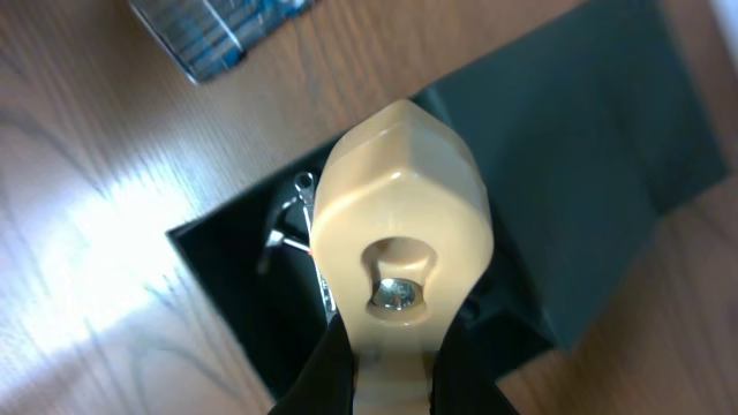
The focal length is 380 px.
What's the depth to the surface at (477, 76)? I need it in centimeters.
24.5 centimeters
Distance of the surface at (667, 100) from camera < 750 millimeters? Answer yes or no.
Yes
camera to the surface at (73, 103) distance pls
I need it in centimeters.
28.8 centimeters
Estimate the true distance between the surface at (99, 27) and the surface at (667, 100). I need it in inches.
18.4 inches
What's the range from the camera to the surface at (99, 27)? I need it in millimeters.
284 millimeters
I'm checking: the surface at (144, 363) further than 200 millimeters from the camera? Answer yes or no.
Yes
